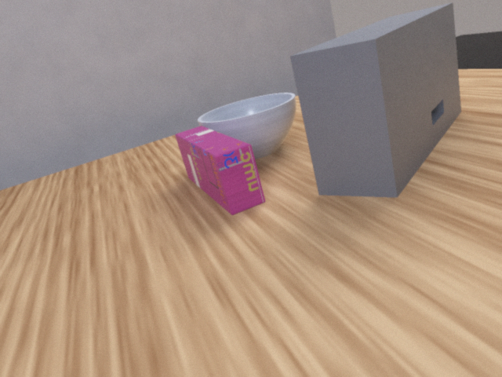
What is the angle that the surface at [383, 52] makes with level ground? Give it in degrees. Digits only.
90
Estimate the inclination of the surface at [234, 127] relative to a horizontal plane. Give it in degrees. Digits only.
81
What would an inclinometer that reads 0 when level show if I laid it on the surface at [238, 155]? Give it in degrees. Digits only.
90
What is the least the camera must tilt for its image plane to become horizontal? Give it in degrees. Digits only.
70
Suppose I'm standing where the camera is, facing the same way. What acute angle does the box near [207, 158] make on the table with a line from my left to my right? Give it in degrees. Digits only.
67
